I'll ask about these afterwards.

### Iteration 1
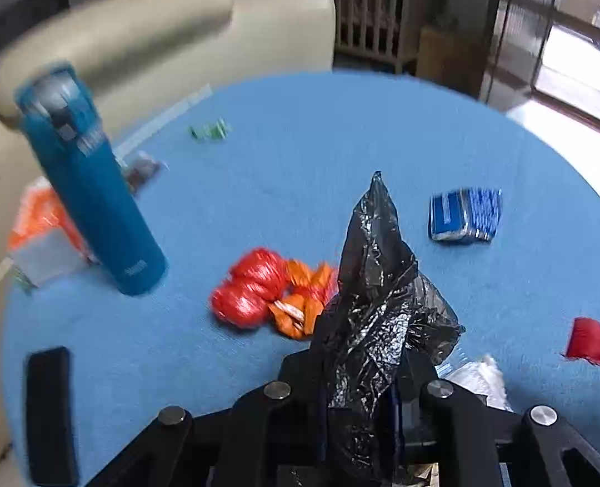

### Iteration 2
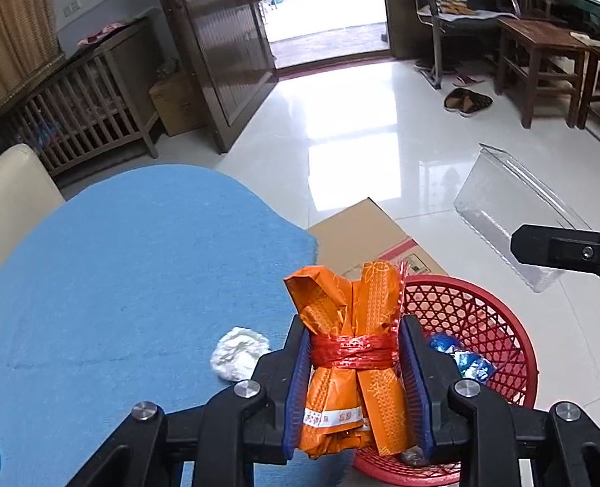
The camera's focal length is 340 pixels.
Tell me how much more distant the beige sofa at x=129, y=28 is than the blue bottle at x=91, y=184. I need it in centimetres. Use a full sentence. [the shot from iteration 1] The depth gap between the blue bottle at x=91, y=184 and the farther beige sofa at x=129, y=28 is 22.1 centimetres.
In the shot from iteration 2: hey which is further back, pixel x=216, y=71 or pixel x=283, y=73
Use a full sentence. In terms of distance to the camera, between pixel x=216, y=71 and pixel x=283, y=73 the larger belongs to pixel x=283, y=73.
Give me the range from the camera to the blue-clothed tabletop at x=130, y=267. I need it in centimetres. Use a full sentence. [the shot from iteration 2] From the lens, the blue-clothed tabletop at x=130, y=267 is about 45.8 centimetres away.
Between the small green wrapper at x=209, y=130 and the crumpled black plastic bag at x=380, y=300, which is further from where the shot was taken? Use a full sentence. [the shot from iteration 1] Of the crumpled black plastic bag at x=380, y=300 and the small green wrapper at x=209, y=130, the more remote from the camera is the small green wrapper.
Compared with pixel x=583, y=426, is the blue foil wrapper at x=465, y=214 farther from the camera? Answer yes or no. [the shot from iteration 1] Yes
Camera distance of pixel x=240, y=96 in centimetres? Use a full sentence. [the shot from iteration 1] Along the camera's viewing axis, pixel x=240, y=96 is 60.5 centimetres out.
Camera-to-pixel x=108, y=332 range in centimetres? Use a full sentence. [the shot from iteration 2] The range from the camera to pixel x=108, y=332 is 39.0 centimetres.
